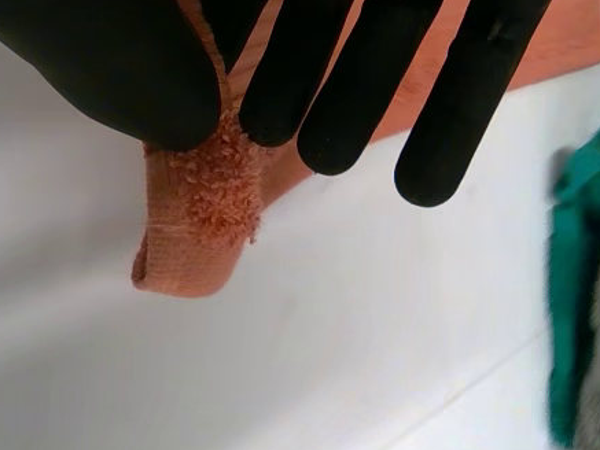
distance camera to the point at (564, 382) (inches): 13.5
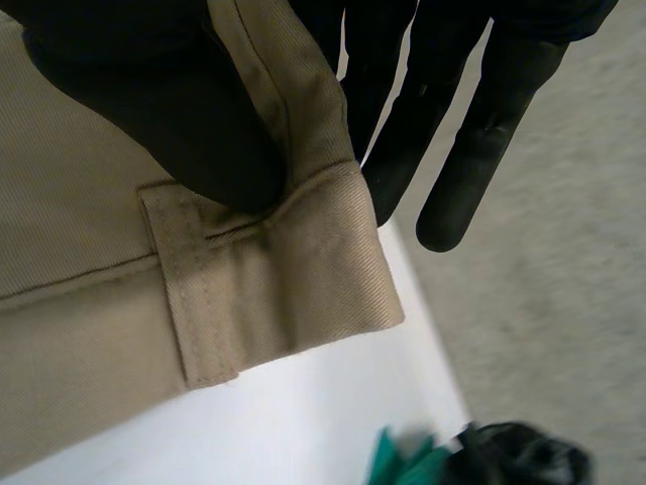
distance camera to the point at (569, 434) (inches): 22.5
